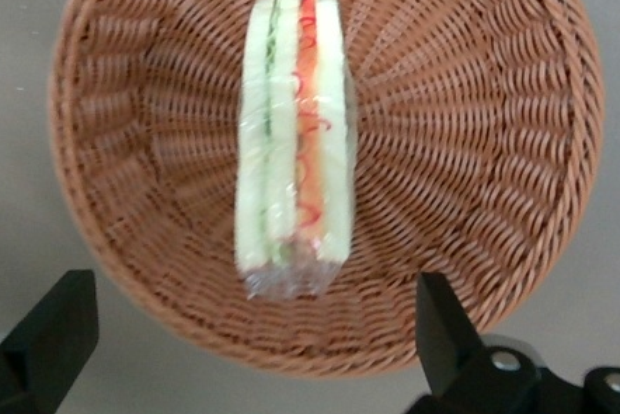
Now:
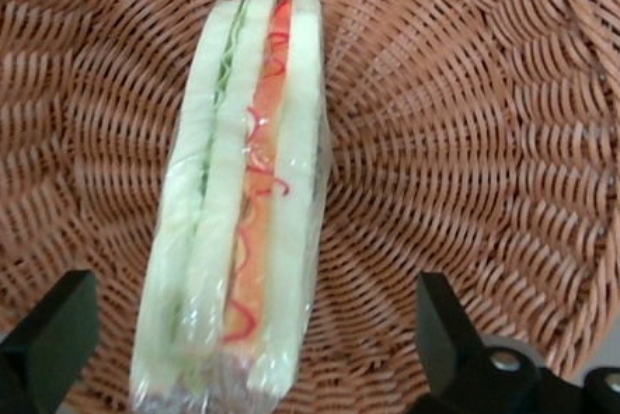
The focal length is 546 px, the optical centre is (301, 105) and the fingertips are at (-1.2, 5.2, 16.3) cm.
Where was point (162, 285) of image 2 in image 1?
[249, 197]
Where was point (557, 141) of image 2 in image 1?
[528, 79]
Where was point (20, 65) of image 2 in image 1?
[109, 64]
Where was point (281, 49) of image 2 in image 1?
[311, 29]
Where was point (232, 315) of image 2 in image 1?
[301, 211]
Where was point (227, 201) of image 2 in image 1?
[288, 136]
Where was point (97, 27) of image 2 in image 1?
[162, 30]
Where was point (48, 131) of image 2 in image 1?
[130, 116]
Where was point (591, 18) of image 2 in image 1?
out of view
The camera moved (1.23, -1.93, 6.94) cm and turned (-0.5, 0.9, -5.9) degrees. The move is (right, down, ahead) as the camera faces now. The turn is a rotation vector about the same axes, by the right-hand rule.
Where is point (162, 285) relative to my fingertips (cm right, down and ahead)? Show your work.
Same point in image 1: (249, 197)
Lens distortion: small
With the camera's turn undone = (249, 197) rotated by (0.5, -0.9, 5.9) degrees = (231, 186)
Disparity in y = 186 - 285 = -99 px
Pixels from centre = 186 - 105 = 81 px
Depth = (focal length * move down - pixels from centre * move ahead) / disparity = (546 * (-1.93) - 81 * 6.94) / (-99) = (-1053.78 - 562.14) / (-99) = -1615.92 / (-99) = 16.3 cm
Right of the camera = (x - centre x) * depth / focal length = (162 - 301) * 16.3 / 546 = -4.1 cm
Down from the camera = (y - centre y) * depth / focal length = (285 - 105) * 16.3 / 546 = 5.4 cm
From the fingertips = (right, down, depth) - fingertips = (-4.1, 5.4, 16.3) - (-1.2, 5.2, 16.3) = (-2.9, 0.2, 0.0) cm
Would closing now pinch that exact spot? maybe
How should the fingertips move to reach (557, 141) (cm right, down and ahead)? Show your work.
Same point in image 1: (528, 79)
Lens distortion: small
With the camera's turn undone = (528, 79) rotated by (0.5, -0.9, 5.9) degrees = (520, 97)
Disparity in y = 97 - 141 = -44 px
Pixels from centre = 97 - 105 = -8 px
Depth = (focal length * move down - pixels from centre * move ahead) / disparity = (546 * (-1.93) - (-8) * 6.94) / (-44) = (-1053.78 - (-55.52)) / (-44) = -998.26 / (-44) = 22.7 cm
Right of the camera = (x - centre x) * depth / focal length = (557 - 301) * 22.7 / 546 = 10.6 cm
Down from the camera = (y - centre y) * depth / focal length = (141 - 105) * 22.7 / 546 = 1.5 cm
From the fingertips = (right, down, depth) - fingertips = (10.6, 1.5, 22.7) - (-1.2, 5.2, 16.3) = (11.8, -3.7, 6.4) cm
Would closing now pinch that exact spot? no
